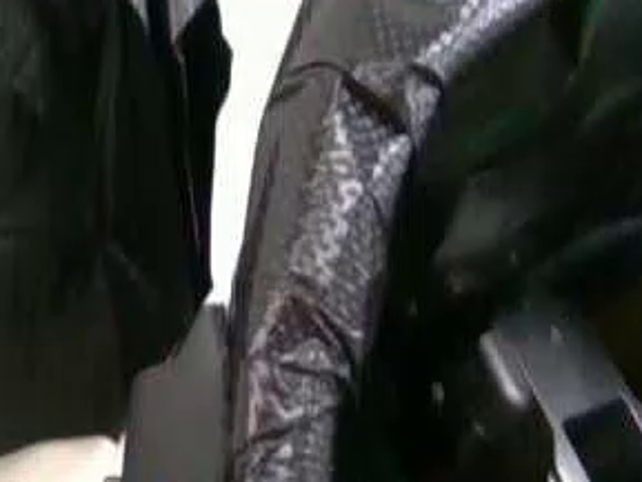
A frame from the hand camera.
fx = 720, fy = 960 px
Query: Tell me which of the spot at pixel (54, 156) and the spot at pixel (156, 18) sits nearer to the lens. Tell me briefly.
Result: The spot at pixel (156, 18), it seems.
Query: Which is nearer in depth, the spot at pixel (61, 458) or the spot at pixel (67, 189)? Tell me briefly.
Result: Should be the spot at pixel (67, 189).
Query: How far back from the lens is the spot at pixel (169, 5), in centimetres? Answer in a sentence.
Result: That's 33.0 centimeters.
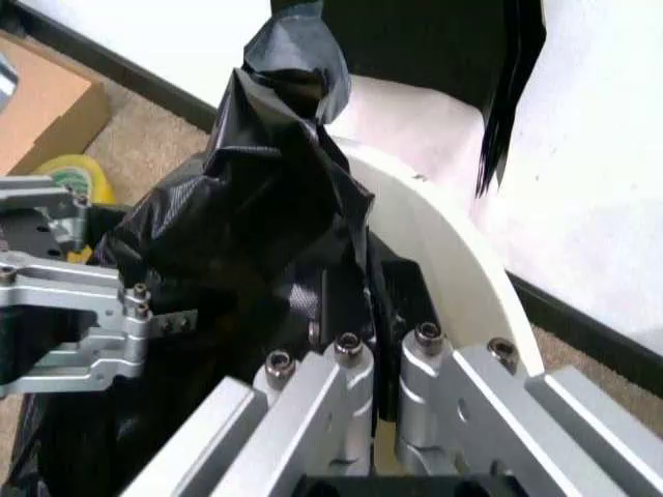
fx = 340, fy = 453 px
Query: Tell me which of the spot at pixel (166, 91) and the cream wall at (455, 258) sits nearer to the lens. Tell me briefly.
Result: The cream wall at (455, 258), it seems.
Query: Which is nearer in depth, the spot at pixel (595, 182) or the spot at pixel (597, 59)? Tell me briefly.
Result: Should be the spot at pixel (597, 59).
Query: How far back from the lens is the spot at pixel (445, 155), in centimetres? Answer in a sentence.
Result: That's 39.0 centimeters.
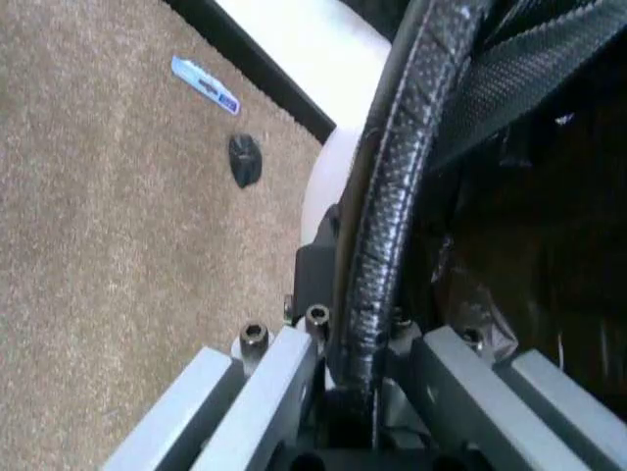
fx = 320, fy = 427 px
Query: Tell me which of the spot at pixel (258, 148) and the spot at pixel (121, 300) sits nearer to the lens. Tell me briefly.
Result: The spot at pixel (121, 300), it seems.
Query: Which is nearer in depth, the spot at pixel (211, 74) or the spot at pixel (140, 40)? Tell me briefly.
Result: Should be the spot at pixel (140, 40).
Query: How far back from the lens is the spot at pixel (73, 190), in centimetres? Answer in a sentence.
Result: That's 32.6 centimeters.
